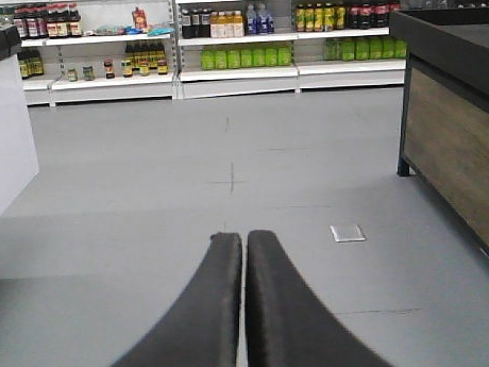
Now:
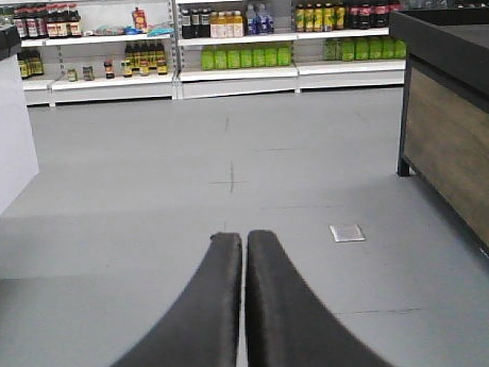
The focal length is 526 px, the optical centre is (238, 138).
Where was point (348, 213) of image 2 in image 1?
[348, 213]
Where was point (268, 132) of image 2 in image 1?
[268, 132]
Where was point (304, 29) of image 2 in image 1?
[304, 29]
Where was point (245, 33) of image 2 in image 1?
[245, 33]
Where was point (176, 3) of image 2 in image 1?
[177, 3]
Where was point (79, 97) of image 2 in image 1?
[79, 97]
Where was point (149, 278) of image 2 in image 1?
[149, 278]
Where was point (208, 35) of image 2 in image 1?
[209, 35]
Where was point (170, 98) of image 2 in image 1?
[170, 98]
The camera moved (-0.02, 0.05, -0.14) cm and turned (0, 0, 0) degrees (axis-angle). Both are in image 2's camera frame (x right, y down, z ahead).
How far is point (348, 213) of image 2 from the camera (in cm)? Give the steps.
Same point in image 1: (348, 213)
Lens distortion: small
Corrected for the turn = (348, 213) rotated by (0, 0, 0) degrees = (348, 213)
Disparity in x = 348 - 348 = 0 px, too small to triangulate
Depth by eye ≈ 218.9 cm
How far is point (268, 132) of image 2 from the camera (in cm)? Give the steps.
Same point in image 1: (268, 132)
Lens distortion: small
Corrected for the turn = (268, 132) rotated by (0, 0, 0) degrees = (268, 132)
Disparity in x = 268 - 268 = 0 px, too small to triangulate
Depth by eye ≈ 320.9 cm
